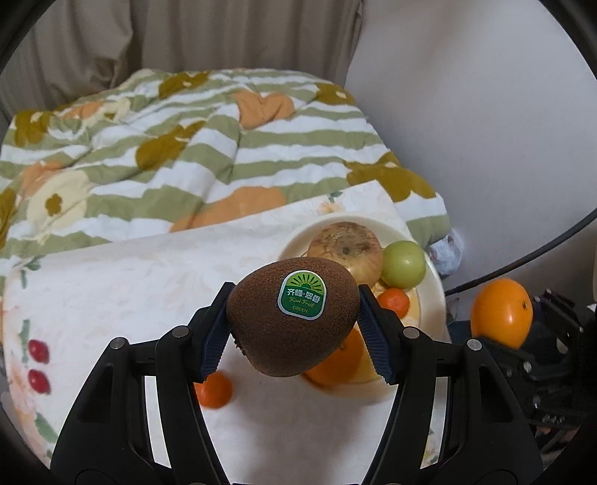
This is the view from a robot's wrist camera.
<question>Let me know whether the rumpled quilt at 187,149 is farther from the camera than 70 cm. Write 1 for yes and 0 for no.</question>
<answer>0</answer>
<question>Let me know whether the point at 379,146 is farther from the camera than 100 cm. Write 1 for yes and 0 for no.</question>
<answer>0</answer>
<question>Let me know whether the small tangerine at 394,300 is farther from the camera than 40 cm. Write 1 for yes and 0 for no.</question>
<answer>0</answer>
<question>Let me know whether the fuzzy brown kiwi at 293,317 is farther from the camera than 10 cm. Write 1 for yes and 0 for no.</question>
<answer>0</answer>
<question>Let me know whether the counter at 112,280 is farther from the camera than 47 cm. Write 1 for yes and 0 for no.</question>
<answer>0</answer>
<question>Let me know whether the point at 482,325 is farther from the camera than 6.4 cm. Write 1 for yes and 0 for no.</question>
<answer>1</answer>
